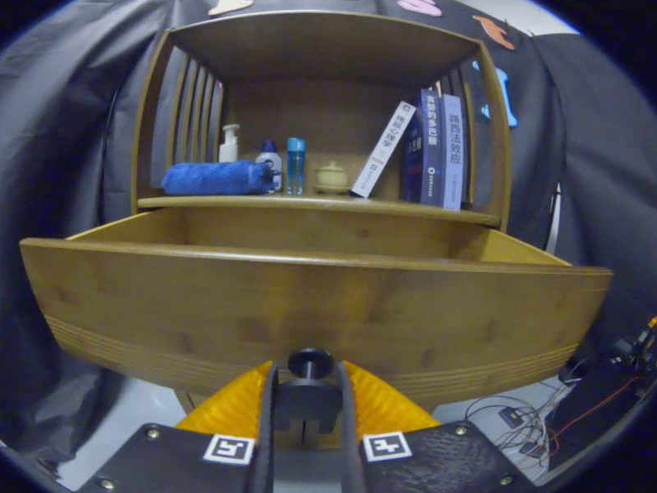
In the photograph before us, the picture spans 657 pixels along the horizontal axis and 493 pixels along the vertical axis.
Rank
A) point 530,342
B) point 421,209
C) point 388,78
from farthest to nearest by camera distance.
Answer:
point 388,78 > point 421,209 > point 530,342

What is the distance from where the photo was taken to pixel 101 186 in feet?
1.797

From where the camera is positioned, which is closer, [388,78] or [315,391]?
[315,391]

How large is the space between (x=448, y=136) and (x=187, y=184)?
17.58 inches

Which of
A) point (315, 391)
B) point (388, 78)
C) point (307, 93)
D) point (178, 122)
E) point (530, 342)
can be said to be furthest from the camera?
point (307, 93)

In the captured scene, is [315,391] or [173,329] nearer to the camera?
[315,391]

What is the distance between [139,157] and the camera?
296 millimetres

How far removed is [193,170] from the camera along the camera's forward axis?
1.208ft

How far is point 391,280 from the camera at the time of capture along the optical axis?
5.15 inches

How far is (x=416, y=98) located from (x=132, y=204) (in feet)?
1.818

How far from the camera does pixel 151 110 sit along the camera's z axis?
291 mm

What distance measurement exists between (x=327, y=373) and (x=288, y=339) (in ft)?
0.103

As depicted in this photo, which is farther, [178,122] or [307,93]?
[307,93]

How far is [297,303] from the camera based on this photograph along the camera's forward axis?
13.2 cm

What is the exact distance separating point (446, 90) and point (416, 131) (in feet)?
0.515

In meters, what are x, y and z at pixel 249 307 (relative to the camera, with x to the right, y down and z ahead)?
(-0.040, 0.035, 0.131)

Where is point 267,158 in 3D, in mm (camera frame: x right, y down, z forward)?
(-135, -232, 575)

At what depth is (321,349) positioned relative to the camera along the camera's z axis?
0.458 feet

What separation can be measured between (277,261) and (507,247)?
305 mm

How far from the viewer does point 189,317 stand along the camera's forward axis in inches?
5.17

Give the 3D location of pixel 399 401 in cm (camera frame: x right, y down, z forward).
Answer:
(3.2, 7.4, 9.4)

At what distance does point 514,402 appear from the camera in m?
0.558

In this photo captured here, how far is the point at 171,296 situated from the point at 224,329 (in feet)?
0.120
